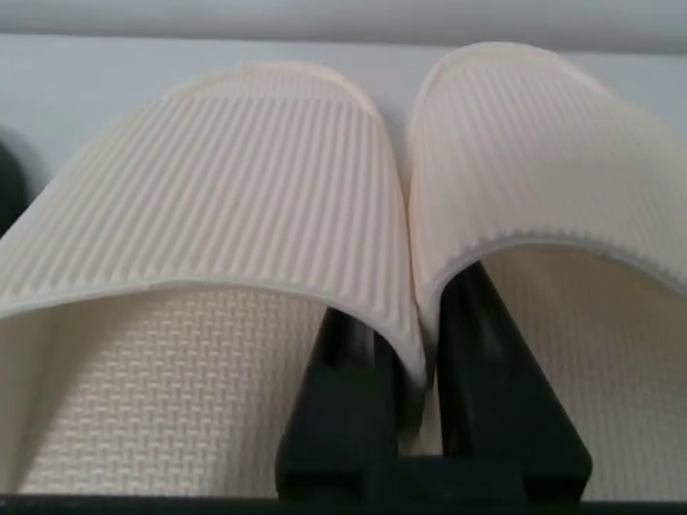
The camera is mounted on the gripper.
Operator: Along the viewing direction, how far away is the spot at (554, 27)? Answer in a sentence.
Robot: The spot at (554, 27) sits about 27.6 cm away.
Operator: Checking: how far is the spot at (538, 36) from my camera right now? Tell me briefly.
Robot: Approximately 28.2 cm.
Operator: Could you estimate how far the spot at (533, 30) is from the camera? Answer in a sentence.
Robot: It's about 27.9 cm away.
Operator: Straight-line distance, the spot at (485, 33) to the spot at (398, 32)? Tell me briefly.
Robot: 5.4 cm or so.
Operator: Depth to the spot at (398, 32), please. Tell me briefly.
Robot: Looks like 28.6 cm.
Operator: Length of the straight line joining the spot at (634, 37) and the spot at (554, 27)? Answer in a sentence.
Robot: My estimate is 5.3 cm.
